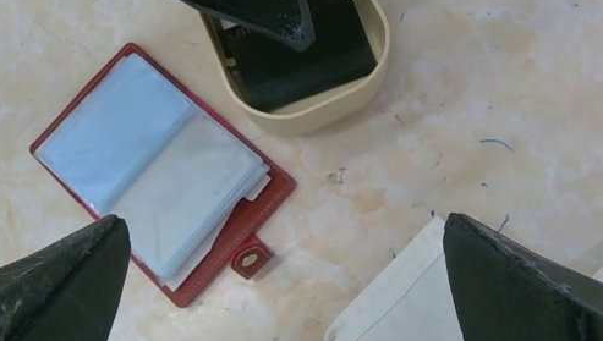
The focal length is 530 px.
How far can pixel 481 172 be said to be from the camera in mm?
319

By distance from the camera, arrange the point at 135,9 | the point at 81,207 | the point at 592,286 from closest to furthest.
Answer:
the point at 592,286 → the point at 81,207 → the point at 135,9

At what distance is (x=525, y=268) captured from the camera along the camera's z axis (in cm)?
10.3

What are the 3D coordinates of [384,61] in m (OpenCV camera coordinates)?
(0.050, -0.065, 0.315)

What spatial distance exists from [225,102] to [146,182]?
7.4 cm

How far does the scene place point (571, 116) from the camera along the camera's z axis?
0.320m

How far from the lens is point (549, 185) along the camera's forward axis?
0.312 meters

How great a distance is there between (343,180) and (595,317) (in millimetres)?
251

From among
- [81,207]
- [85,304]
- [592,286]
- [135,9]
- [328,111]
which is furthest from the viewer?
[135,9]

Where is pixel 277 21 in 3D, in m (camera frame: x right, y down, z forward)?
(-0.013, -0.078, 0.276)

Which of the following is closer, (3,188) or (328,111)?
(328,111)

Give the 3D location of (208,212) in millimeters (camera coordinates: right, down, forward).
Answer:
(-57, 25, 324)

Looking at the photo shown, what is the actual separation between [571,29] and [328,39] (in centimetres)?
15.5

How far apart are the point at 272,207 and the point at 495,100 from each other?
0.506ft

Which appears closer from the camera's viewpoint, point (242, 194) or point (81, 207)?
point (242, 194)

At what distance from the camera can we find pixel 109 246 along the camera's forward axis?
132 millimetres

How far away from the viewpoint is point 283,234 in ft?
1.070

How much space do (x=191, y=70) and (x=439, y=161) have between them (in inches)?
6.95

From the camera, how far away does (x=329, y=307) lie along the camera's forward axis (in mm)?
312

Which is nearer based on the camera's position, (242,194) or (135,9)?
(242,194)

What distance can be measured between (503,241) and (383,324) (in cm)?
18.8

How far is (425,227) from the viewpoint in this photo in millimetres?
313

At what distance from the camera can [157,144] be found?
1.122 ft
